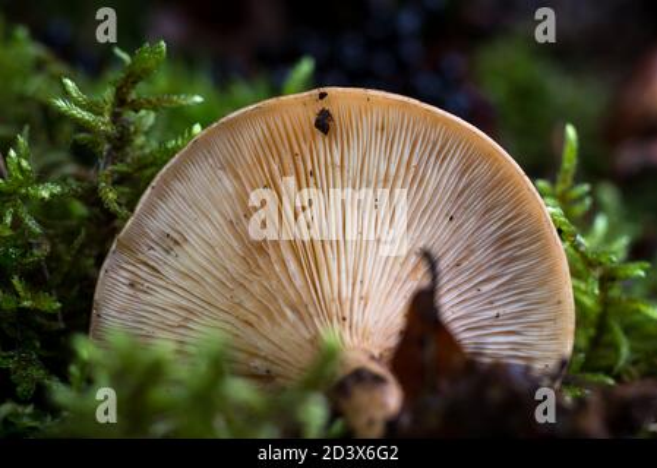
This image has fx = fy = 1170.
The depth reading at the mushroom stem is 17.5 centimetres.
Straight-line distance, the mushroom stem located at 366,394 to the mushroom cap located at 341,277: 2.1 centimetres.
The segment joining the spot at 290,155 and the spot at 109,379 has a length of 4.7 centimetres.
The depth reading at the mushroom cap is 18.7 centimetres.
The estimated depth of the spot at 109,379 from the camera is 16.9 centimetres.
